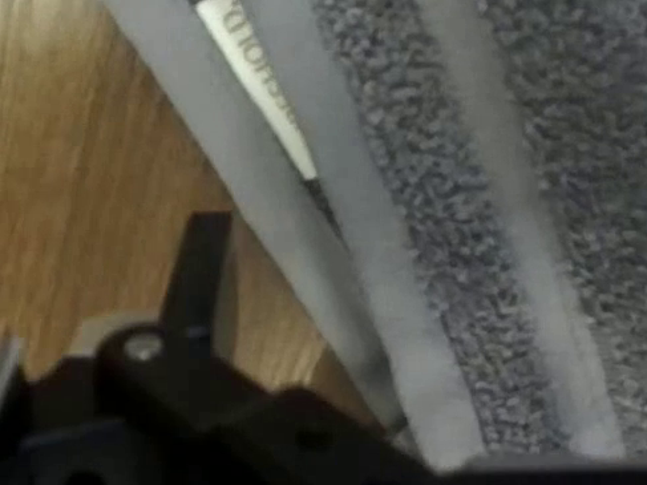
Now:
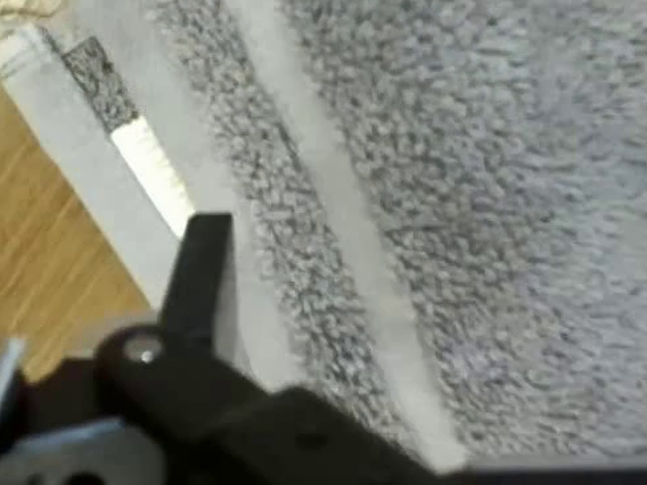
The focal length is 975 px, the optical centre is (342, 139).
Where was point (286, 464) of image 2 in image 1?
on the gripper
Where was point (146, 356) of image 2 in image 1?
on the gripper
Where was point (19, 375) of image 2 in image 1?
on the gripper
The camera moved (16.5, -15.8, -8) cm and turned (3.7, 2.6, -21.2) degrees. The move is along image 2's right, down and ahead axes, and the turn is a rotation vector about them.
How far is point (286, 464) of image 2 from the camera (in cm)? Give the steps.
Same point in image 1: it moves with the camera, so can't triangulate
Depth by eye ≈ 8.7 cm
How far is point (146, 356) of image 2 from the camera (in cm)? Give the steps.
Same point in image 1: it moves with the camera, so can't triangulate
Depth by eye ≈ 11.1 cm
